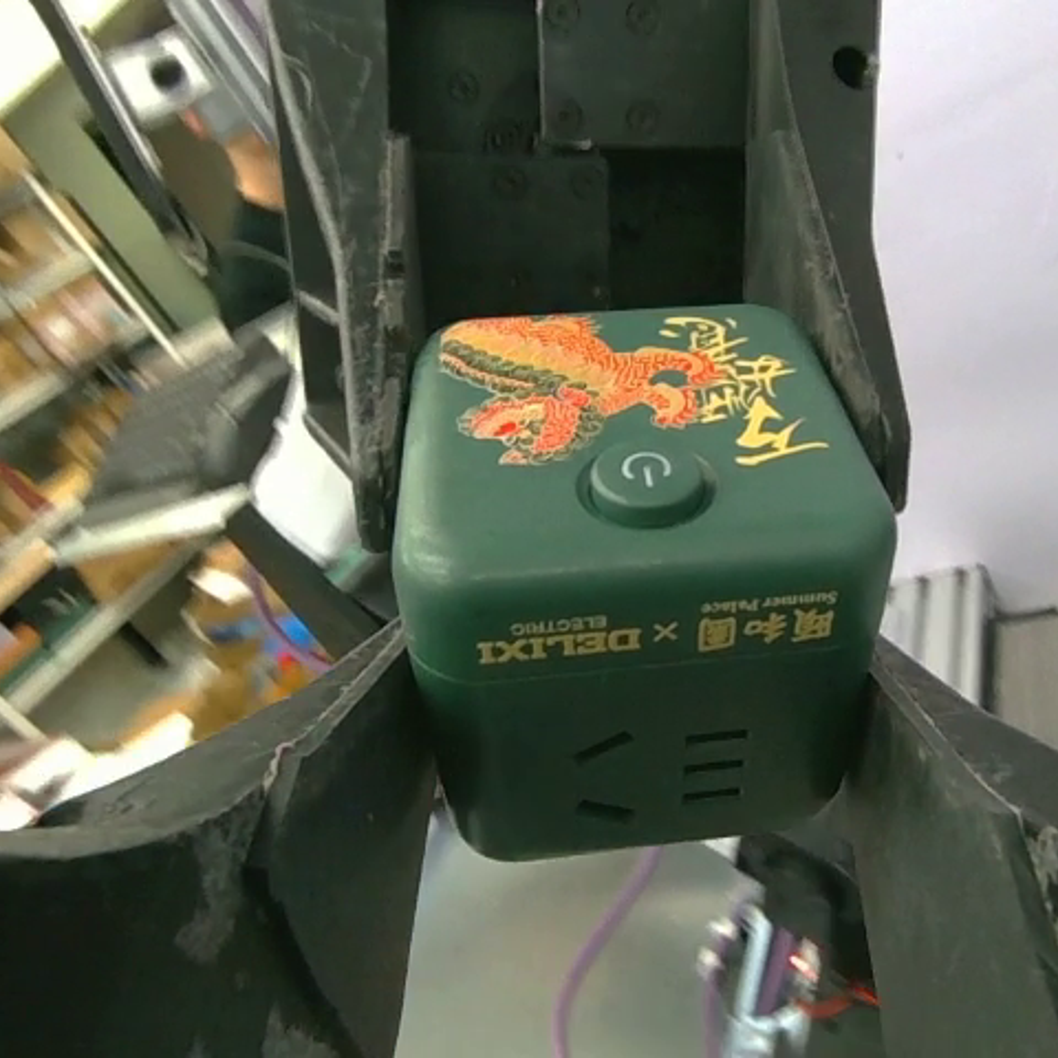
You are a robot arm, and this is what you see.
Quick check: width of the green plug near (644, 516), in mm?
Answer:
53 millimetres
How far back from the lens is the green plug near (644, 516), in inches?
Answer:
3.9 inches
